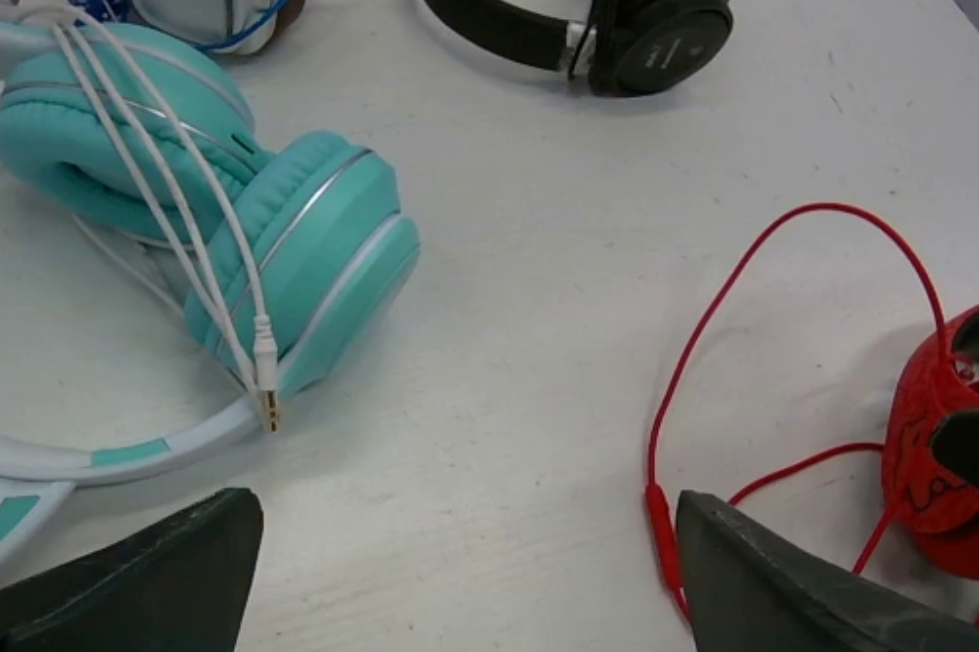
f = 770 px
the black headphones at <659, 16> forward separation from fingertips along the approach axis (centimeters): 30
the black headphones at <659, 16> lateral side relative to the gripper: right
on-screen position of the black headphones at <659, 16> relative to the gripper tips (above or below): above
